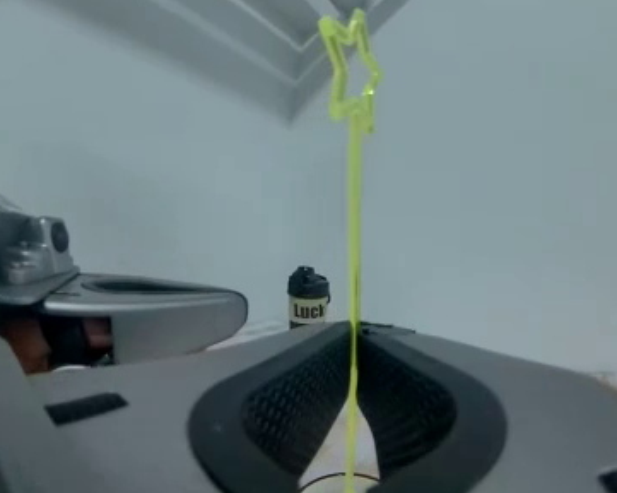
Input: Guess how far the star stick near (352, 76) is from the lens.
[A] 100 centimeters [B] 71 centimeters
Output: B
Input: Looking at this photo, what's the depth of the point at (428, 170)?
[A] 57 centimeters [B] 15 centimeters [C] 29 centimeters [D] 8 centimeters
Output: A
Input: Report the point-to-point distance between the point at (585, 285) and the star stick near (352, 76).
[A] 18 centimeters [B] 86 centimeters [C] 40 centimeters
Output: B
Input: In this picture, how far from the camera is the point at (455, 163)?
[A] 52 centimeters [B] 25 centimeters [C] 12 centimeters
Output: A
Input: Say the depth of the point at (320, 348).
[A] 42 centimeters [B] 9 centimeters [C] 92 centimeters [D] 19 centimeters
Output: B
Input: The point at (585, 285) vs the point at (349, 298), which is nearer the lens?
[A] the point at (349, 298) [B] the point at (585, 285)
Output: B
